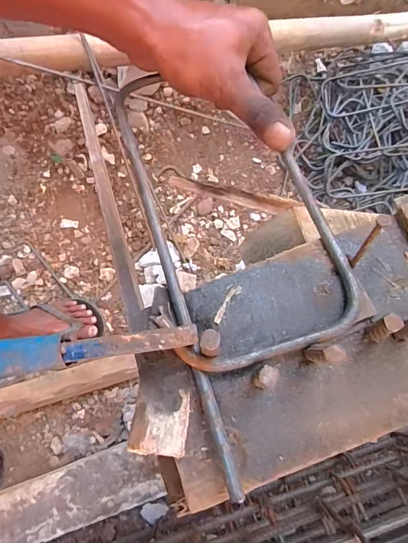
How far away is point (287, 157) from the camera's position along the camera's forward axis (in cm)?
27.2

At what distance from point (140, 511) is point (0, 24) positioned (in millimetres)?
1196

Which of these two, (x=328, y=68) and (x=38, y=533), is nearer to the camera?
(x=38, y=533)

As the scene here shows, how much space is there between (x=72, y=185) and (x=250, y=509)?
0.878 metres

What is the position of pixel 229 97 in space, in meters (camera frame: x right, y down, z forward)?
(0.018, -0.127, 0.276)

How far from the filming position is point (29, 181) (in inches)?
39.82

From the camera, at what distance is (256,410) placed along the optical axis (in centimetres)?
21.7

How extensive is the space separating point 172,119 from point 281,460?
1009mm

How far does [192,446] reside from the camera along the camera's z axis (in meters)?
0.215

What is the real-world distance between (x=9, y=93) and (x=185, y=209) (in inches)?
20.76

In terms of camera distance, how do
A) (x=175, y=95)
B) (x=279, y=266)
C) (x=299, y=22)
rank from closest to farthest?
(x=279, y=266), (x=299, y=22), (x=175, y=95)

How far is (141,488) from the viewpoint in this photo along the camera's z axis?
84.9cm

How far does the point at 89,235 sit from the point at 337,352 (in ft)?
3.109

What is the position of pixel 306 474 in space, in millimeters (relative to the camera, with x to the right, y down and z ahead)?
(230, 459, 854)

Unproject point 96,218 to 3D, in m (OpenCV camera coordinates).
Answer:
(-0.294, -0.145, 1.037)

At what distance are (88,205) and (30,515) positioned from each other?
2.452ft

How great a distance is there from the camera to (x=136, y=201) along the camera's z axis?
1029 mm

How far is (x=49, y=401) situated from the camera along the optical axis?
0.914m

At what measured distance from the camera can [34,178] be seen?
39.82 inches

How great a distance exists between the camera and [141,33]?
0.258 m

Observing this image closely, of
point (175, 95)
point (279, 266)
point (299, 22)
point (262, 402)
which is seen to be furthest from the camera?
point (175, 95)

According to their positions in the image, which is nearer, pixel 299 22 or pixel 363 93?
pixel 299 22

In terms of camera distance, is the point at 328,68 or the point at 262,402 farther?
the point at 328,68
